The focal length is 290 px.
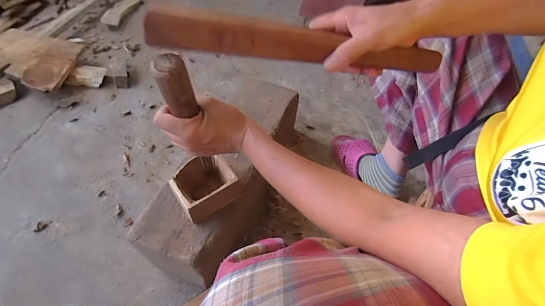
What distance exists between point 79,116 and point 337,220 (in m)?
0.846

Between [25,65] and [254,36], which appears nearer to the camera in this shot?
[254,36]

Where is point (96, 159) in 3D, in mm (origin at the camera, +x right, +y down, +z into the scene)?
(-449, 19, 743)

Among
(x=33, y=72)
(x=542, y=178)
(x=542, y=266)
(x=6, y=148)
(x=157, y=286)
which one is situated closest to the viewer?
(x=542, y=266)

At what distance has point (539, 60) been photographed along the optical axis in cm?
24.1

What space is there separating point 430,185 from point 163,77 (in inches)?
18.07

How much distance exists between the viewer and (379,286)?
17.0 cm

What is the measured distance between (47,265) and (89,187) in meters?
0.183

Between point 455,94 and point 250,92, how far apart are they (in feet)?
1.385

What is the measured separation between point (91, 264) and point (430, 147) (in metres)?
0.688

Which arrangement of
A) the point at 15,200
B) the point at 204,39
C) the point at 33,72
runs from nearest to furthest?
the point at 204,39, the point at 15,200, the point at 33,72

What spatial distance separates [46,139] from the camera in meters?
0.786

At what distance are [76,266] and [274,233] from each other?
0.412 metres

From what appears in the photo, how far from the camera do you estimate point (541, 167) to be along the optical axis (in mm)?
185

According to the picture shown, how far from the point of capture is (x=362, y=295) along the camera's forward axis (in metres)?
0.158

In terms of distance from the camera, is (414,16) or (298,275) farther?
(414,16)

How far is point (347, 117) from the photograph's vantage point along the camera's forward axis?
88.7cm

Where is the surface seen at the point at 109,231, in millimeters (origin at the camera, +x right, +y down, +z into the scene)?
(-353, 172, 622)

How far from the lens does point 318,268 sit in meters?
0.170

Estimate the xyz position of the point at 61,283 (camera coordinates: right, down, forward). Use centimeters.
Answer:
(-41.7, 25.9, 56.3)

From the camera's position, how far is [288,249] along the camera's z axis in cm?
18.5

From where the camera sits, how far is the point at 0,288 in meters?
0.555

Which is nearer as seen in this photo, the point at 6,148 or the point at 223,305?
the point at 223,305
